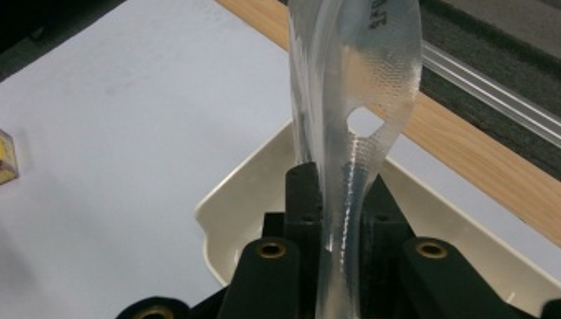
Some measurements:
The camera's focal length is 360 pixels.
1. Depth-wise, which is further back, pixel (183,146) or pixel (426,42)?
pixel (426,42)
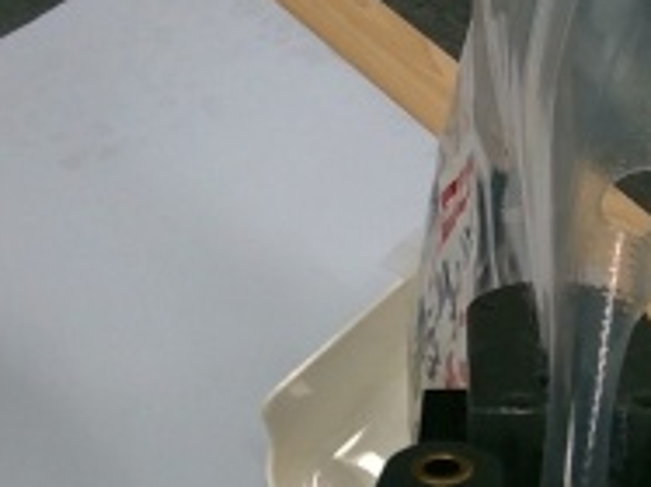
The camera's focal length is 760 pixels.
2. Depth-wise, which is further back, pixel (137,126) or pixel (510,314)?
pixel (137,126)
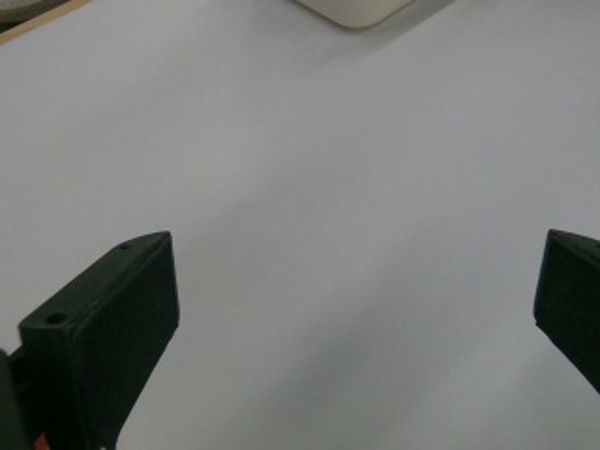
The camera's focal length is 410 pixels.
3. Depth-wise, which is further back, pixel (135,195) or pixel (124,68)?
pixel (124,68)
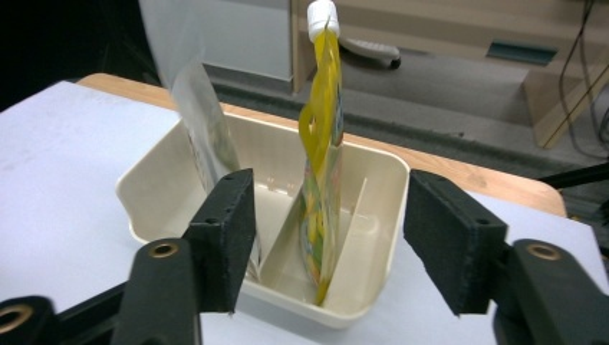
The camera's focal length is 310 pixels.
4. Depth-wise, which is further back, pixel (53,166) or pixel (171,199)?
pixel (53,166)
